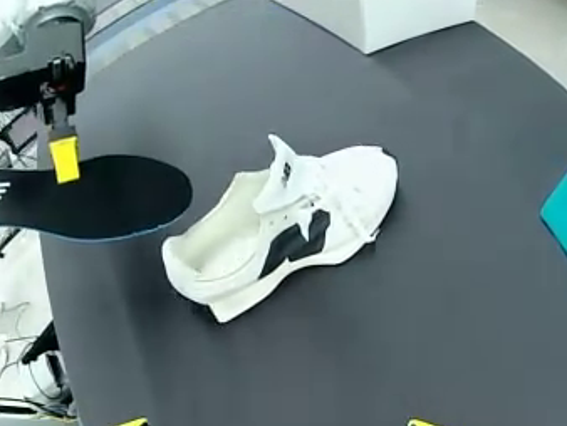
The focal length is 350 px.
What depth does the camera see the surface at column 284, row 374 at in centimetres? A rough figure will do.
35

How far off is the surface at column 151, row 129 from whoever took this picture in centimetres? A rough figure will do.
61

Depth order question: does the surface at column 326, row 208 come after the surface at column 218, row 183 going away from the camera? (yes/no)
No.

